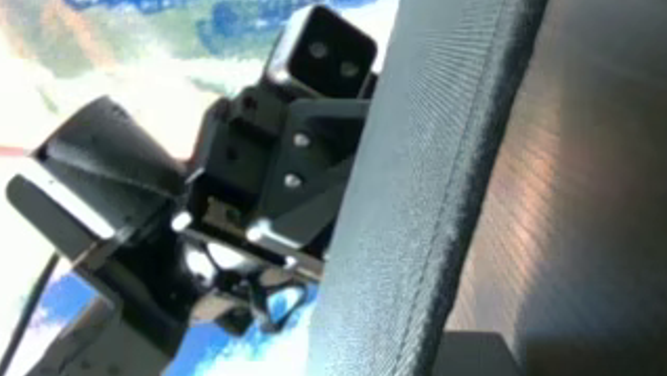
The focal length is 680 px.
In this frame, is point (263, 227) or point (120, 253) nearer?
point (263, 227)

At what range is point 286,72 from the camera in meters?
0.332

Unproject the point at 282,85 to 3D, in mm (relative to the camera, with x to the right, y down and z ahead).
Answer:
(-22, -48, 332)

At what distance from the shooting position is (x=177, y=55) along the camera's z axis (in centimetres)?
117.1

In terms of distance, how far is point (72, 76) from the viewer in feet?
3.891

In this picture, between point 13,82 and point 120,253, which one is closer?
point 120,253

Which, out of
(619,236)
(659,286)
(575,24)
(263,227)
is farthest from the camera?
(263,227)

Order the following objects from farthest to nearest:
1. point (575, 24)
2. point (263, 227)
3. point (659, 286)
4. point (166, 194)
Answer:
1. point (166, 194)
2. point (263, 227)
3. point (575, 24)
4. point (659, 286)

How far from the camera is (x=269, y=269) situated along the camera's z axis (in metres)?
0.306

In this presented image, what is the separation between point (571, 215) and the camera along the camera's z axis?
21.4 centimetres

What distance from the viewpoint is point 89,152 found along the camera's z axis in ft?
1.139

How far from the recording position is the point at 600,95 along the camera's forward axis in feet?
0.641

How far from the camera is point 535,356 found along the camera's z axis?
0.242m

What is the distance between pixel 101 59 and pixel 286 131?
37.68 inches

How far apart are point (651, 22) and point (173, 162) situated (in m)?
0.261

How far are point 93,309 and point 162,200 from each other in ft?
0.237

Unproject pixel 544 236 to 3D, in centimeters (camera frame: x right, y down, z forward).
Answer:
(7.7, 1.8, 24.0)

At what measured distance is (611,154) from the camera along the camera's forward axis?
0.185 meters

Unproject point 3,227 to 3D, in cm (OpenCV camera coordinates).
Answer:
(-54.2, 7.0, 124.5)

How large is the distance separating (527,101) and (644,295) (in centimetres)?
13.3

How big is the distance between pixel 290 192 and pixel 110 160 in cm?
11.0

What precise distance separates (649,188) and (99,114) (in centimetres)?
28.1

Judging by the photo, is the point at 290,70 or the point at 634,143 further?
the point at 290,70
